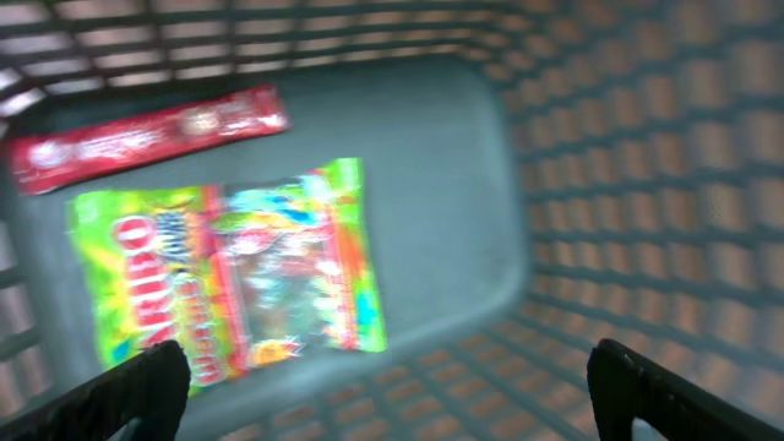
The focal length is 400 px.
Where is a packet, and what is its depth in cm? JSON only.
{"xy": [159, 279], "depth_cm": 24.3}
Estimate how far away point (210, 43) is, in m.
0.23
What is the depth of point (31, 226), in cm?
23.4
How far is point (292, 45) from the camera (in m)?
0.25
